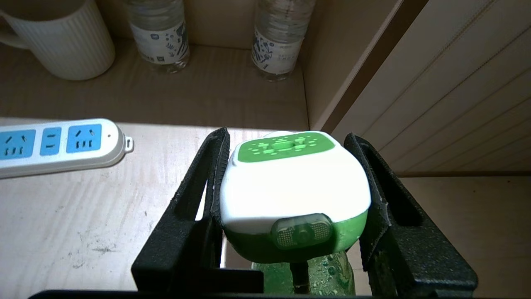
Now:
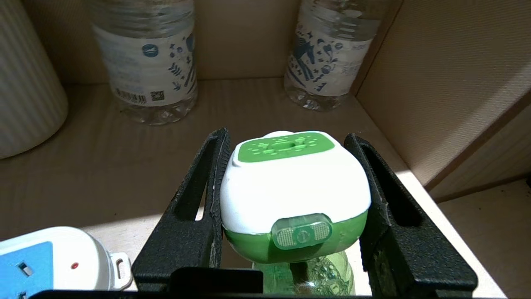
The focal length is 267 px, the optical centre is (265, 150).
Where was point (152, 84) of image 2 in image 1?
[157, 52]
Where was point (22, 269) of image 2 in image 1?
[91, 132]
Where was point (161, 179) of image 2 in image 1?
[157, 106]
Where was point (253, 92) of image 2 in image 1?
[229, 60]
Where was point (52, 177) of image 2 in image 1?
[104, 94]
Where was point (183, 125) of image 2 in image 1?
[177, 76]
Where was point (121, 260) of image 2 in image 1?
[129, 140]
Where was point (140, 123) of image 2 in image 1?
[152, 71]
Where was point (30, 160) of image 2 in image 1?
[95, 83]
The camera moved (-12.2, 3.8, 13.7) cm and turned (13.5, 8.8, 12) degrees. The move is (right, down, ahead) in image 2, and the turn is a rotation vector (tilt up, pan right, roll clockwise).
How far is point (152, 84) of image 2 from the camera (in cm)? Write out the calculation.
In image 1: (157, 52)
Lens distortion: small
With the camera's turn undone = (157, 52) rotated by (-13.5, -8.8, -12) degrees = (100, 143)
Parallax in y = 143 - 84 = 59 px
Pixels from centre = 143 - 150 = -7 px
Depth = (focal length * move down - pixels from centre * move ahead) / parallax = (267 * 3.8 - (-7) * 13.7) / 59 = (1014.6 - (-95.9)) / 59 = 1110.5 / 59 = 18.8 cm
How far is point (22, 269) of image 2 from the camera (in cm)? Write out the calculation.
In image 1: (91, 132)
Lens distortion: small
With the camera's turn undone = (91, 132) rotated by (-13.5, -8.8, -12) degrees = (26, 244)
Parallax in y = 244 - 269 = -25 px
Pixels from centre = 244 - 150 = 94 px
Depth = (focal length * move down - pixels from centre * move ahead) / parallax = (267 * 3.8 - 94 * 13.7) / (-25) = (1014.6 - 1287.8) / (-25) = -273.2 / (-25) = 10.9 cm
